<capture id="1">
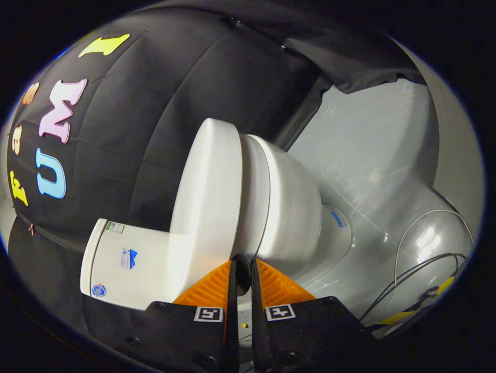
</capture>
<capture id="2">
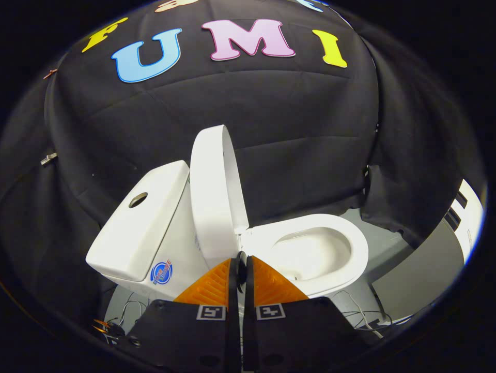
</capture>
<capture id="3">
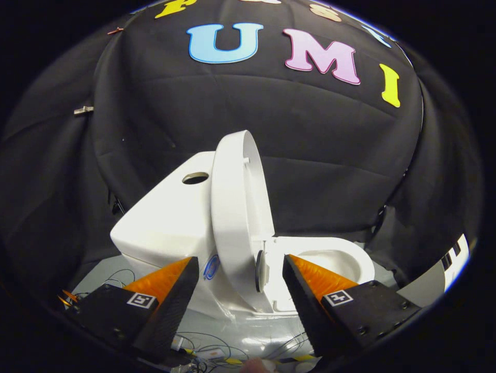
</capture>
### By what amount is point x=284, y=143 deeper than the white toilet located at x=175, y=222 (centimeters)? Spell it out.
Fifty-one centimetres

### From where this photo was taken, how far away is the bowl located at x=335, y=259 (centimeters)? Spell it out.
Fifty-three centimetres

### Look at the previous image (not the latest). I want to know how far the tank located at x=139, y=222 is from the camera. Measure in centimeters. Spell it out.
Twenty-one centimetres

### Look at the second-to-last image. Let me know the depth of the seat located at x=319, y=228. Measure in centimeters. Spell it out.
Fifty-five centimetres

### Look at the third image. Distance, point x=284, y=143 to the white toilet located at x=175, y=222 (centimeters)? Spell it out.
Sixty-two centimetres

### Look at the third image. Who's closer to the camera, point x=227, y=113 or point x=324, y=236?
Point x=227, y=113

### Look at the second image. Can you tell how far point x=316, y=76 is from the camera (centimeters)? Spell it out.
Fifty-seven centimetres

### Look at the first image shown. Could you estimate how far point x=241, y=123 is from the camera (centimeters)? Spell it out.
Sixty-seven centimetres

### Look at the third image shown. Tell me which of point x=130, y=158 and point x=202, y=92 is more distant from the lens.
Point x=130, y=158

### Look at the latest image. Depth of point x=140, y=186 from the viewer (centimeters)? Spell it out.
Seventy-seven centimetres

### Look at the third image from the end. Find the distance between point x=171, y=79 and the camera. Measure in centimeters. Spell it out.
Forty-eight centimetres

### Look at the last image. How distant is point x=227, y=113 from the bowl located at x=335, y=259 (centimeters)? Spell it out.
Seventy-seven centimetres

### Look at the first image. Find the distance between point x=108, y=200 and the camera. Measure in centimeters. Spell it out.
Sixty-four centimetres

